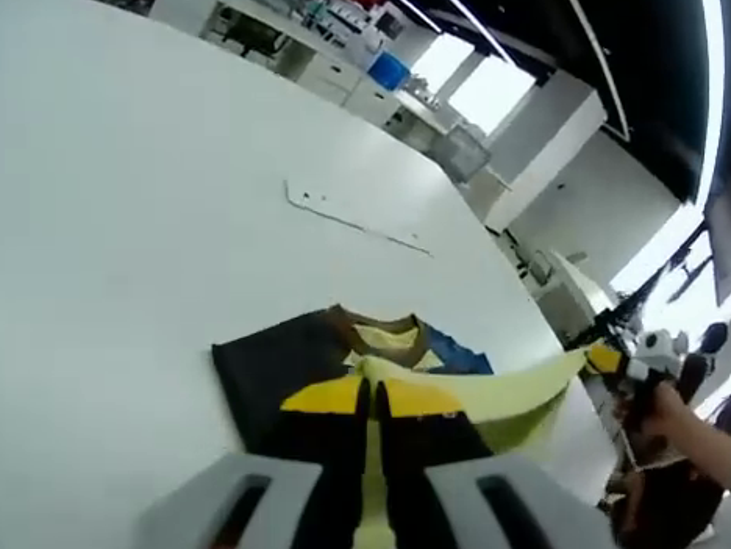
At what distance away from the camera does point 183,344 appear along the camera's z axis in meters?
0.213

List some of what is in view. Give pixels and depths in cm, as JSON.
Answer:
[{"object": "white worktop", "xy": [89, 233], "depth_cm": 20.1}]

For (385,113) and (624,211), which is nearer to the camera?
(385,113)

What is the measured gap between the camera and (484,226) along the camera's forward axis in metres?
4.394

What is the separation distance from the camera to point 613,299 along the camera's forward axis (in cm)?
371.2

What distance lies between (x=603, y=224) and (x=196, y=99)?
5.185m

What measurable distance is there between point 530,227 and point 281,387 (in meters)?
5.342

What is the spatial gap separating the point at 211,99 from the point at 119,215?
34.8 cm

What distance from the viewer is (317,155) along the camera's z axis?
576 mm

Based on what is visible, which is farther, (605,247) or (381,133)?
(605,247)

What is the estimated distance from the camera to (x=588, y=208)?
4.109 meters

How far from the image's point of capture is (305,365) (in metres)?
0.267

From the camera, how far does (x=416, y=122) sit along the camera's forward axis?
307.0 centimetres

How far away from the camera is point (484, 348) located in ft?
1.607

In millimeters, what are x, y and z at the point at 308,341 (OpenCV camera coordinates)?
(-50, 60, 285)

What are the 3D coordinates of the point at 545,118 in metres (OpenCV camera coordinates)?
(2.454, -2.046, 3.590)

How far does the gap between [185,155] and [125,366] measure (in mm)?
274
